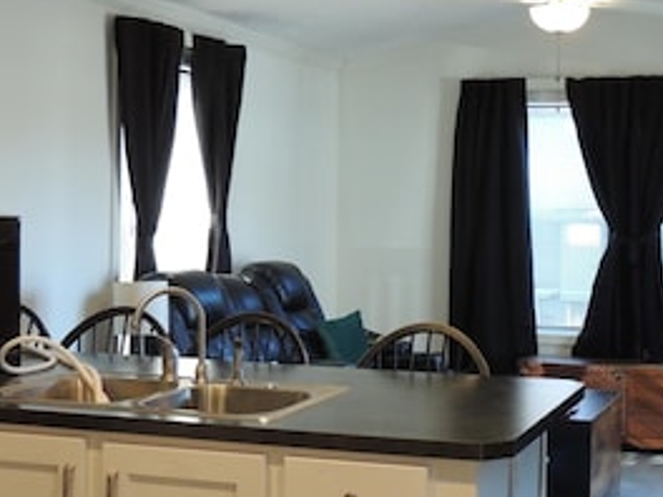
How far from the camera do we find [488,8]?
20.3 ft

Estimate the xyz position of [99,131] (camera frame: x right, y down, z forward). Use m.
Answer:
(-1.00, -0.52, 4.94)

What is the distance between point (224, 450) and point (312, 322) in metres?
3.46

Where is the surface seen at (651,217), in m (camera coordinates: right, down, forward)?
(1.90, -0.19, 6.10)

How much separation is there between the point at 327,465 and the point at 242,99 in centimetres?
392

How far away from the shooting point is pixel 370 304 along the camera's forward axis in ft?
23.2

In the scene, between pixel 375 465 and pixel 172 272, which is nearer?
pixel 375 465

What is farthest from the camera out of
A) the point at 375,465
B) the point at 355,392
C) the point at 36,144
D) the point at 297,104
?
the point at 297,104

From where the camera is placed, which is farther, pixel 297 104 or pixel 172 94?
pixel 297 104

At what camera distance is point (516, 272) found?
650 centimetres

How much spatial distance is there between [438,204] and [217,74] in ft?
6.07

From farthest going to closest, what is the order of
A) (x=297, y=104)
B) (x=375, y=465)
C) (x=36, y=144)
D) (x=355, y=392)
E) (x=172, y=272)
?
1. (x=297, y=104)
2. (x=172, y=272)
3. (x=36, y=144)
4. (x=355, y=392)
5. (x=375, y=465)

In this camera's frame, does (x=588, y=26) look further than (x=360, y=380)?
Yes

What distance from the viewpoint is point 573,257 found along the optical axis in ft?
21.3

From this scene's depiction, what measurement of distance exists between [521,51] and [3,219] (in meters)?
4.15

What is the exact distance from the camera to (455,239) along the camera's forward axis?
6.65 m

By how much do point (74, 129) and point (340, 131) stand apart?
103 inches

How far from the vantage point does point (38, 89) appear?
4608mm

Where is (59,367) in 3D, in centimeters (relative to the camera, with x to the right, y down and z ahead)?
(-76, 34, 321)

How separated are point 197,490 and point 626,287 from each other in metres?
4.27

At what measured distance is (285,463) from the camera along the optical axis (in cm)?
235

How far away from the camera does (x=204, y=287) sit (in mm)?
5007

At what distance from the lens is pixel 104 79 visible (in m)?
4.96
